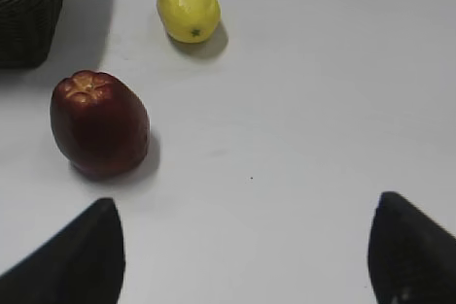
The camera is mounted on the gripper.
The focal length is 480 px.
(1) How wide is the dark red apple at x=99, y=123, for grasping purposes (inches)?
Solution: 3 in
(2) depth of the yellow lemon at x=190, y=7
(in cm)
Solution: 44 cm
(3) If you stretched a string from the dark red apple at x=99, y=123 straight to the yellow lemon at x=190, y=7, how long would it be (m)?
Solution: 0.16 m
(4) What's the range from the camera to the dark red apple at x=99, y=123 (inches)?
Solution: 13 in
